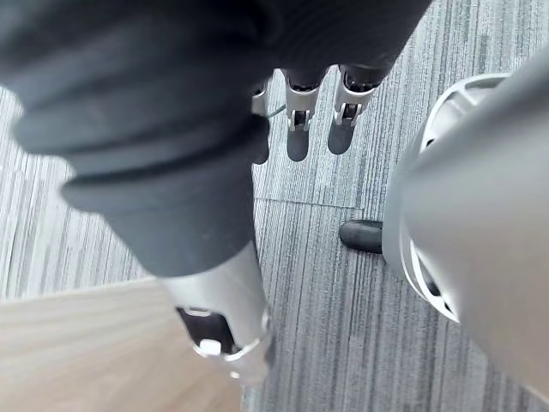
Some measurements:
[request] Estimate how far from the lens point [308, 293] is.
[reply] 0.599 m
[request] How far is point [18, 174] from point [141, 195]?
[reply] 1.383 m
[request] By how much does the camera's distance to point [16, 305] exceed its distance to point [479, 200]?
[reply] 0.112 m
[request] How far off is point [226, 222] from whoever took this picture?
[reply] 0.063 m
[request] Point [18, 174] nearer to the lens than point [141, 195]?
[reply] No
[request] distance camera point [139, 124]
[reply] 0.047 m
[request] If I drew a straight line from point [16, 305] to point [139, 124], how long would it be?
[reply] 0.286 m
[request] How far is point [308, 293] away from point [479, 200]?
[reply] 0.518 m
